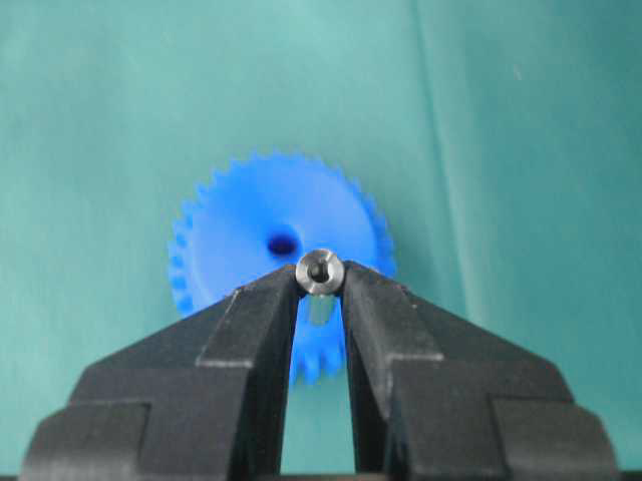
If you measured straight from the point at column 176, row 129 to the point at column 301, row 337 with a ruler, what would you get?
a. 0.241 m b. 0.169 m c. 0.119 m
c.

Find the distance between the point at column 593, row 28 and the point at column 199, row 217.
a. 0.219 m b. 0.153 m
a.

Which is farther from the spot the photo was taken from, the point at column 199, row 217 or the point at column 169, row 409?
a. the point at column 199, row 217 b. the point at column 169, row 409
a.

Is the point at column 402, row 384 in front of the point at column 301, row 337, as seen from the camera?
a. No b. Yes
b.

i need the depth for the point at column 223, row 202
a. 0.399 m b. 0.242 m
b.

Range to the point at column 176, row 129?
a. 0.469 m b. 0.293 m c. 0.752 m d. 1.204 m
b.

Could you estimate how far the point at column 593, row 28 is from the camera?
a. 0.533 m b. 0.320 m c. 0.888 m d. 0.192 m
b.

